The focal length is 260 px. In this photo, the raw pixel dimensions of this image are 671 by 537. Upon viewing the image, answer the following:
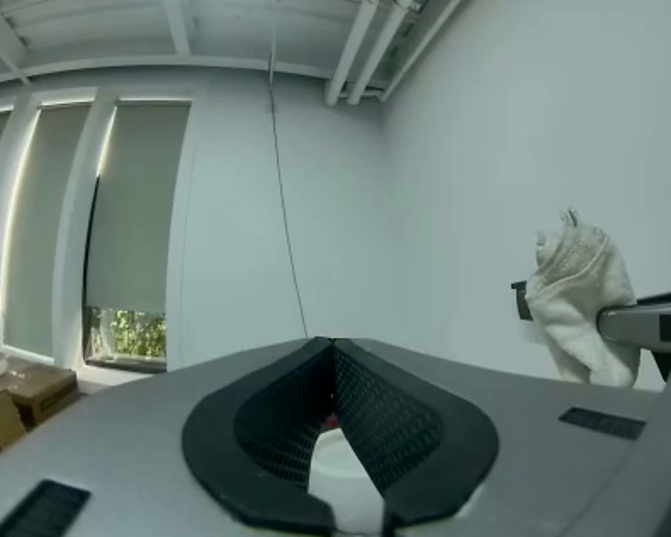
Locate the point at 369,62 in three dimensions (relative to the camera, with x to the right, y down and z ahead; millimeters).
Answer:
(245, -1390, 1367)

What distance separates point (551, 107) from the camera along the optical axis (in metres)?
0.674

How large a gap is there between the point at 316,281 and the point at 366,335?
528mm

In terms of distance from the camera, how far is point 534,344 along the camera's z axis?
0.897m

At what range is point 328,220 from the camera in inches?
72.44

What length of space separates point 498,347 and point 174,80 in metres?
2.852

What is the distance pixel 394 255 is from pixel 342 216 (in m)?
0.506

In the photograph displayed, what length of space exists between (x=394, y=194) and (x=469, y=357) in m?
1.254

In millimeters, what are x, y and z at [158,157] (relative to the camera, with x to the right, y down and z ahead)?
(-1402, -811, 1627)

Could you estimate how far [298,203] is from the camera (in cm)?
179.3

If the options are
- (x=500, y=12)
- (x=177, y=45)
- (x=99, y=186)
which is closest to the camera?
(x=500, y=12)

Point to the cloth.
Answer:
(583, 282)

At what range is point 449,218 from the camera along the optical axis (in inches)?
53.23

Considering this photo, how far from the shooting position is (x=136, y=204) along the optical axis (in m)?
1.601

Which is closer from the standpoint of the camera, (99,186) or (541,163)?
(541,163)

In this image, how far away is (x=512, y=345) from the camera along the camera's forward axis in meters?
1.004

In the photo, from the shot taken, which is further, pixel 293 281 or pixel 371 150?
pixel 371 150

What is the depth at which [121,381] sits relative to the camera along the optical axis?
1.475 metres
